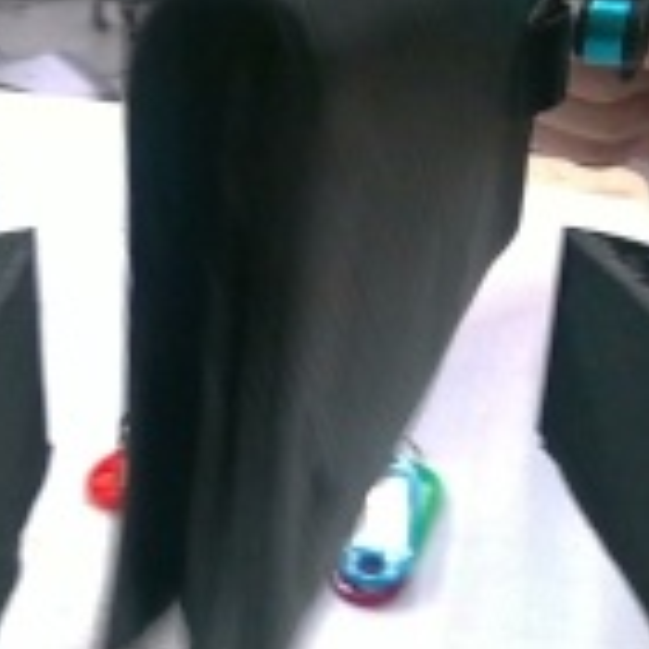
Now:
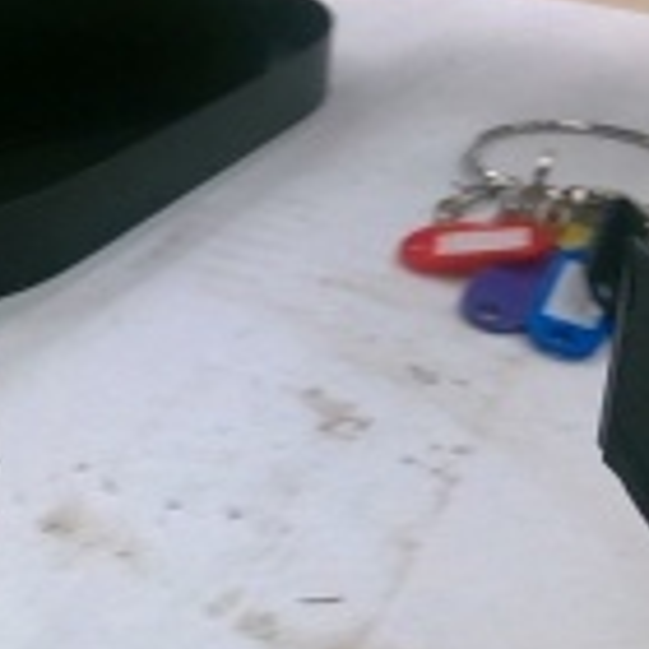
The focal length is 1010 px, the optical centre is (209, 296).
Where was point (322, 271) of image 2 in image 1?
hidden
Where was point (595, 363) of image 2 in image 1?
hidden
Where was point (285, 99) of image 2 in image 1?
out of view
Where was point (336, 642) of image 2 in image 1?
out of view
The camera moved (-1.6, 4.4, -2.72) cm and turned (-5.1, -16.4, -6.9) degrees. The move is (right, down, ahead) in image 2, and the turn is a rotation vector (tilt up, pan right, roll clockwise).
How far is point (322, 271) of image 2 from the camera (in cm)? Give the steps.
In image 1: hidden, so can't triangulate
Depth by eye: about 32.0 cm
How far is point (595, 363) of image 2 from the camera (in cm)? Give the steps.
In image 1: hidden, so can't triangulate
Depth by eye: about 27.7 cm
